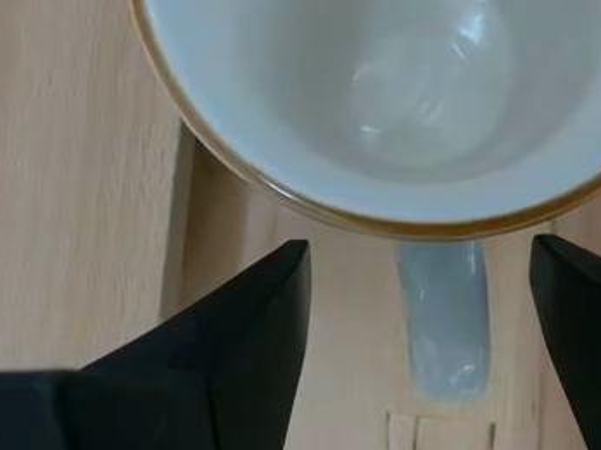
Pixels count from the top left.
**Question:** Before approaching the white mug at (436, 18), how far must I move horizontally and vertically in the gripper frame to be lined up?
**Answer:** Right: 1 centimeter, then up: 4 centimeters.

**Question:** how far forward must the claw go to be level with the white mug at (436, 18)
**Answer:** Approximately 5 centimeters.

